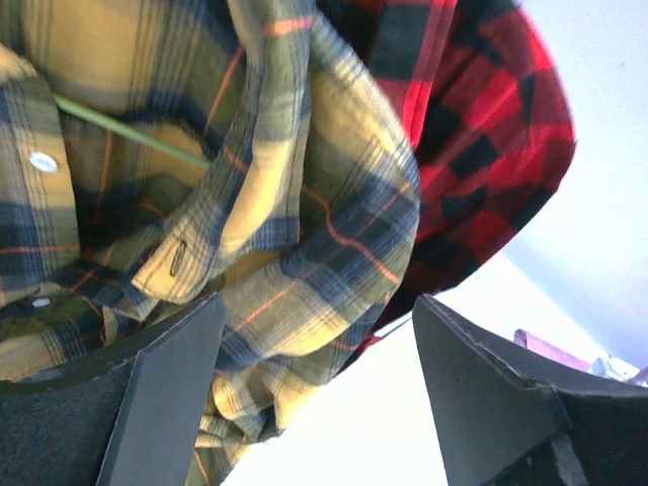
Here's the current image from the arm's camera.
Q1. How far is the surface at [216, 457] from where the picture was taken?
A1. 14.7 in

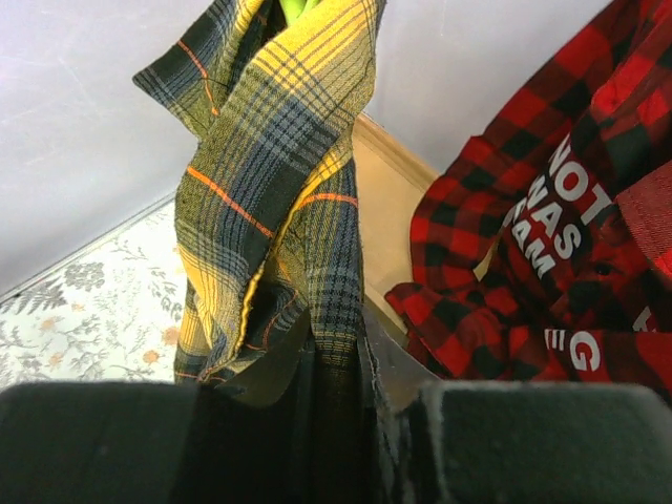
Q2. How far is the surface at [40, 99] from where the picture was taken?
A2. 19.7 in

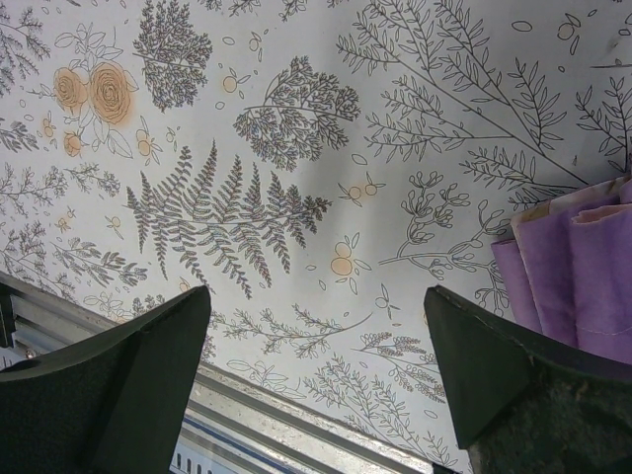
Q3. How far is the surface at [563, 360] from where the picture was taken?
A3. 2.9 in

